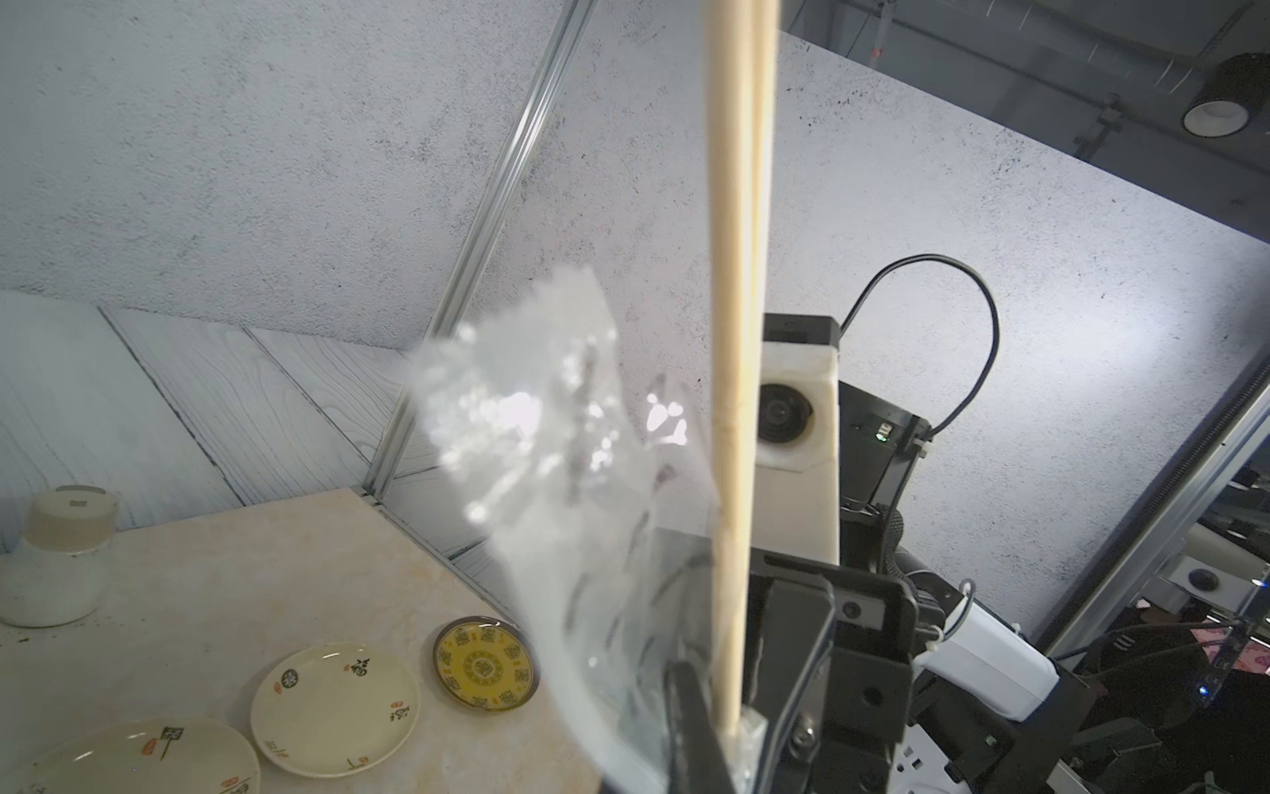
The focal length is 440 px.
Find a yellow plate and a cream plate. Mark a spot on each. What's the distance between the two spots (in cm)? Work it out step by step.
Yellow plate: pixel (483, 660), depth ≈ 60.9 cm
Cream plate: pixel (337, 701), depth ≈ 47.1 cm
Offset in the image plane ≈ 10.7 cm
Depth offset = 60.9 − 47.1 = 13.8 cm
Total distance = √(offset in the image plane² + depth offset²) = √(10.7² + 13.8²) = 17.5 cm
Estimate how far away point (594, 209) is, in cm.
72.6
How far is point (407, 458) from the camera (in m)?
0.805
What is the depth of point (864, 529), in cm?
23.7
